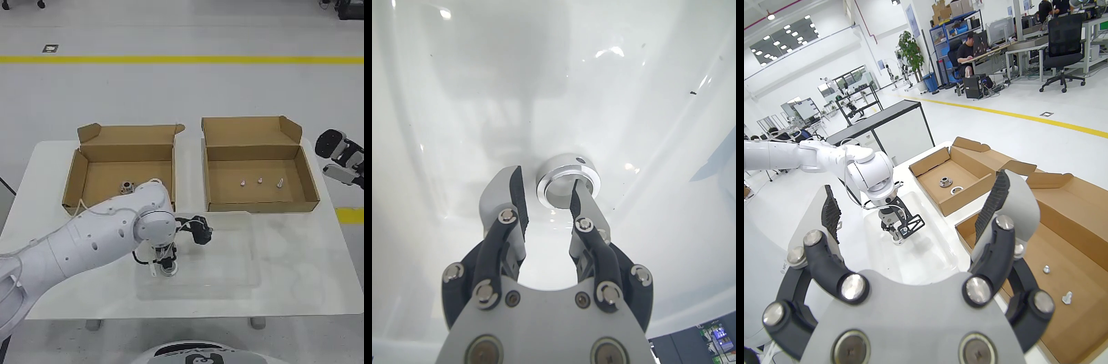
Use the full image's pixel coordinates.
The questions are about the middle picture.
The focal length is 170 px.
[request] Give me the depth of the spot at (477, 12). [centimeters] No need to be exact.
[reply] 7 cm
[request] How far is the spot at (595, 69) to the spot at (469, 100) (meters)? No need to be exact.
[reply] 0.07 m
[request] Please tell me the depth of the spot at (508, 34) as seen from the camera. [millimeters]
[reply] 75 mm
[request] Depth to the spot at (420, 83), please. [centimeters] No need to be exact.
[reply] 8 cm
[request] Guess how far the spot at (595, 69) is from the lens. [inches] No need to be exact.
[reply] 4 in
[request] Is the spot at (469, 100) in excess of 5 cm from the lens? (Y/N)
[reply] Y
